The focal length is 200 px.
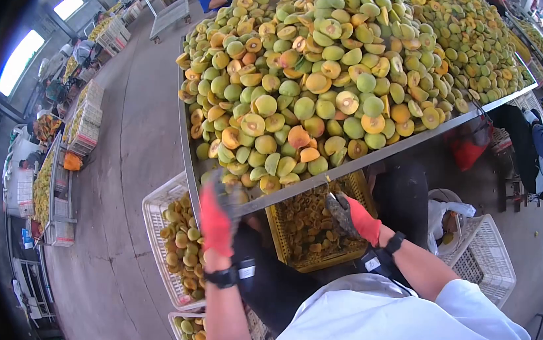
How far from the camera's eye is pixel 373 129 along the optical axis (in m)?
0.46

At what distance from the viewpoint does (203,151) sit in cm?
62.3

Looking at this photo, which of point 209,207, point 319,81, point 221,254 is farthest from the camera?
point 319,81

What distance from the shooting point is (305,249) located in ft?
2.42

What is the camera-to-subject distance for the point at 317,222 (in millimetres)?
749

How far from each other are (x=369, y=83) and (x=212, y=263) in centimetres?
52.5

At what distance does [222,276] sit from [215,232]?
0.08m

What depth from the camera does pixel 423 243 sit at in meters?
0.37

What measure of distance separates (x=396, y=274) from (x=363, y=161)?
0.28 meters

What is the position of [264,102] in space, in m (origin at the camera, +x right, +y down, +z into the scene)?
(-0.020, -0.168, 0.492)

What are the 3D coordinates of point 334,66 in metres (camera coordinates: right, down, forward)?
(0.155, -0.269, 0.458)

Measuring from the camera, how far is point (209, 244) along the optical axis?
346 mm

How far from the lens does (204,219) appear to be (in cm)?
37.1

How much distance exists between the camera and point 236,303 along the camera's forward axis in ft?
1.06

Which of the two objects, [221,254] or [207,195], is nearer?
[221,254]

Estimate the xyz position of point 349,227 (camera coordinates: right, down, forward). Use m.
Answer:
(0.163, 0.121, 0.390)

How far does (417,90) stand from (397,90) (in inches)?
2.90

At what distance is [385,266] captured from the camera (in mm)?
317

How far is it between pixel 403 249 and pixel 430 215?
335 mm

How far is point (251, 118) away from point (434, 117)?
510 mm

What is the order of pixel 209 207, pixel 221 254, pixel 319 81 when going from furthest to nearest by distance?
pixel 319 81
pixel 209 207
pixel 221 254

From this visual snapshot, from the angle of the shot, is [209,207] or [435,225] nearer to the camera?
[209,207]

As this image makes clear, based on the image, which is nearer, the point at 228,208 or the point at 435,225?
the point at 228,208
